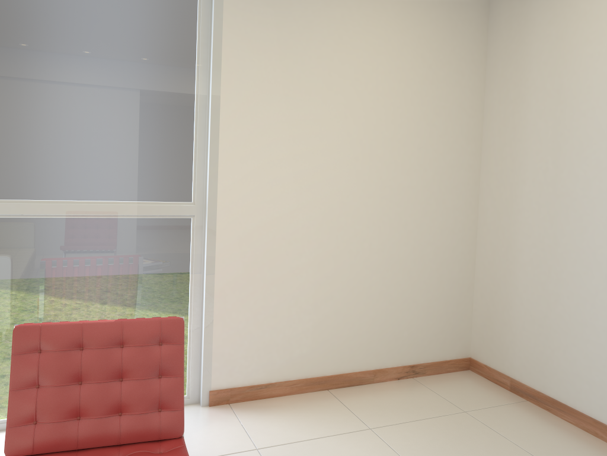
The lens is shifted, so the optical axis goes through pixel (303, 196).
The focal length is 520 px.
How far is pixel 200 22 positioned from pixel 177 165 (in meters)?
0.89

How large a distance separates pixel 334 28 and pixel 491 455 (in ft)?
8.93

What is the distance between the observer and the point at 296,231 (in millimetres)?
3467

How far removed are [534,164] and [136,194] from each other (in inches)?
103

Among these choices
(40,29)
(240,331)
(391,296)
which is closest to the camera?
(40,29)

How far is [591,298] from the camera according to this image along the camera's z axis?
315cm

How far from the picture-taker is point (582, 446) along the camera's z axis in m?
2.98

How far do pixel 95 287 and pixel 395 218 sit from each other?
2.03m

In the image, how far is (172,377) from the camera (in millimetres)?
2315

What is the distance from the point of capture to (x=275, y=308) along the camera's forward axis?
11.3 feet

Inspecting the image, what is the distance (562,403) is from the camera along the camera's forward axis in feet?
10.9

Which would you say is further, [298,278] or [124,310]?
[298,278]

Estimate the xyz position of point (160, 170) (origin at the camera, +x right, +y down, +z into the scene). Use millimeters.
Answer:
(-864, -162, 3165)

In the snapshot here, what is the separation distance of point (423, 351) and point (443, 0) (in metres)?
2.58

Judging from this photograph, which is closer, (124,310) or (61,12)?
(61,12)

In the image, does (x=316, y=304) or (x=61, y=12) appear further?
(x=316, y=304)

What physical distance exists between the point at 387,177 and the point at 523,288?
1.21 meters

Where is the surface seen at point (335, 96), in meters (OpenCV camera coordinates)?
(0.21, -0.67, 3.52)

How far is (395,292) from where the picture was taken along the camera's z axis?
3799 mm

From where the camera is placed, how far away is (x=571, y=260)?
3.28 meters

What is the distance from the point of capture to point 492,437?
120 inches

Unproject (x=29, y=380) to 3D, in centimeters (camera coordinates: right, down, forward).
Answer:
(-112, 75, 214)

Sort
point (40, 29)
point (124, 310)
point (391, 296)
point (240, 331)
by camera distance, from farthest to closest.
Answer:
point (391, 296), point (240, 331), point (124, 310), point (40, 29)
